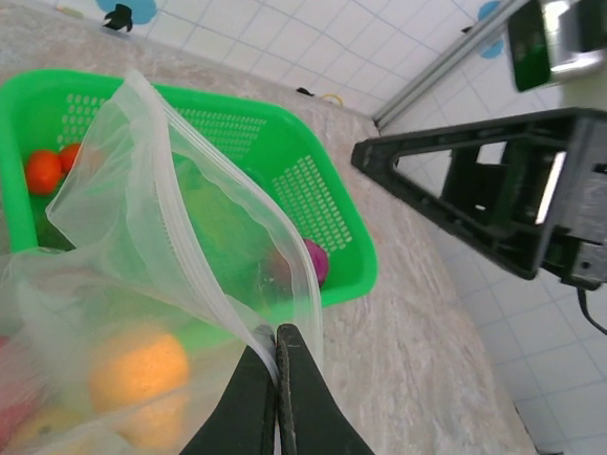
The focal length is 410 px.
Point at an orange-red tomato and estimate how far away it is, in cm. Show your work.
Location: (42, 169)
Edges: (43, 150), (43, 195)
Span in pixels = 195 - 150 = 45 px
Actual span ≈ 4.1 cm
Distance = focal length · actual span / span in pixels = 410 · 4.1 / 45 = 37.4 cm
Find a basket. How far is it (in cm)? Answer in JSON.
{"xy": [44, 109], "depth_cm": 36.0}
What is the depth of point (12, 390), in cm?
19.0
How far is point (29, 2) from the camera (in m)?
0.534
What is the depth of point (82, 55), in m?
0.525
